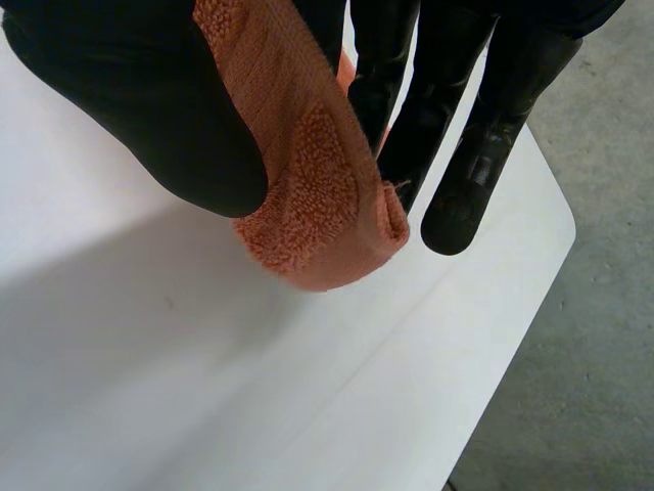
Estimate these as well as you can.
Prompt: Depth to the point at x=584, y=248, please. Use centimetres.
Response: 69.8 centimeters.

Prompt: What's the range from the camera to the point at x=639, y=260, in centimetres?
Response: 65.2 centimeters.

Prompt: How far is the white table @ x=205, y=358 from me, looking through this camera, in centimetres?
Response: 25.1 centimeters.

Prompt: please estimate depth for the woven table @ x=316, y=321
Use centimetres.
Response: This image doesn't seem to have a woven table in it.

